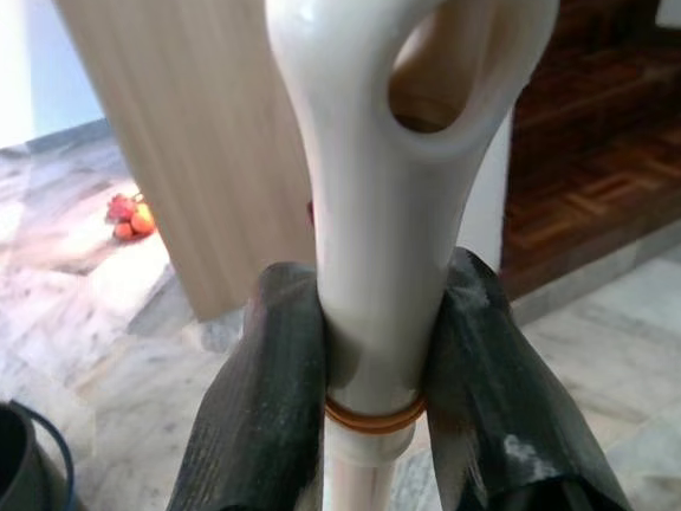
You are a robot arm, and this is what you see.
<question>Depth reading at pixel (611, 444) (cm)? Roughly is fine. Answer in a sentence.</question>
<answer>That's 88 cm.</answer>
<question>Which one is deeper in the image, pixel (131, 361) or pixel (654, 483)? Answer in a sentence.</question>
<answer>Pixel (131, 361) is more distant.</answer>
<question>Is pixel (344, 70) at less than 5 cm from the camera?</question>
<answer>No</answer>
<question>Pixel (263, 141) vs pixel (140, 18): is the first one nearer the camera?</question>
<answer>No</answer>
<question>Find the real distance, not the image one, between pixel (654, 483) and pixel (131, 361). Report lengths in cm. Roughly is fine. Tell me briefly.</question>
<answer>About 114 cm.</answer>
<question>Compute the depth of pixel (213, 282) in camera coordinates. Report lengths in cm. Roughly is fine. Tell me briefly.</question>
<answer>124 cm from the camera.</answer>
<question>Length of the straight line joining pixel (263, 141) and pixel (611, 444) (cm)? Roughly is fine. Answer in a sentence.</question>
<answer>It's about 92 cm.</answer>
